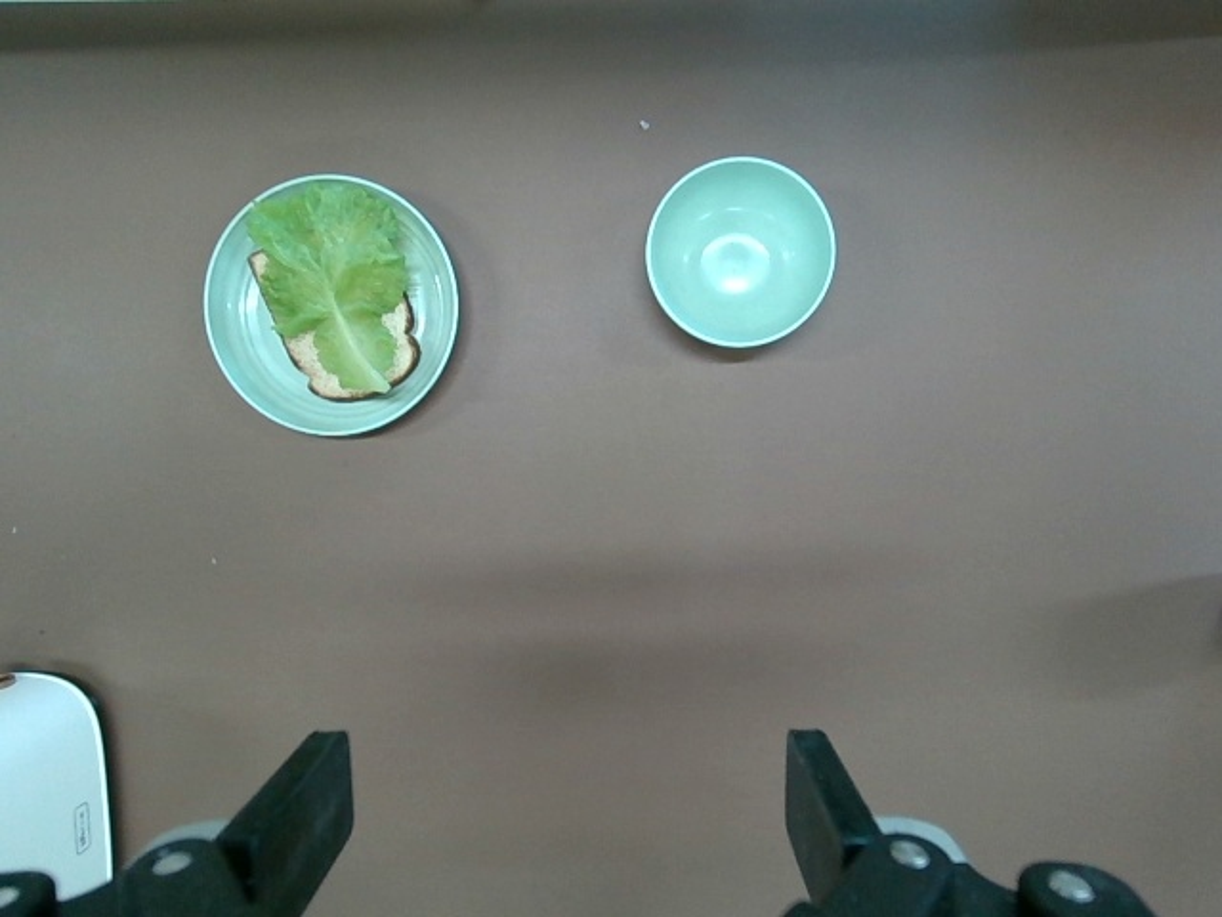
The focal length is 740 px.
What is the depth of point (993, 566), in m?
0.59
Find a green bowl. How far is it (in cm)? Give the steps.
Position in the image: (739, 243)
Edges: (646, 252), (835, 252)
Size in the image = 835 - 646 = 189 px
True size ≈ 13.7 cm
Distance from the camera = focal length × true size / size in the image = 740 × 13.7 / 189 = 53.6 cm
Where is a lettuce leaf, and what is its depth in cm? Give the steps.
Position in the image: (333, 277)
Edges: (318, 183), (346, 386)
Size in the image = √((346 - 318)² + (386 - 183)²) = 205 px
True size ≈ 15.6 cm
Distance from the camera = focal length × true size / size in the image = 740 × 15.6 / 205 = 56.3 cm
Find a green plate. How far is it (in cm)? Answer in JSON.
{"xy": [252, 358], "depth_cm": 58.2}
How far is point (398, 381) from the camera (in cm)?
58.0
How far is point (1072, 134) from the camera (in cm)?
56.4
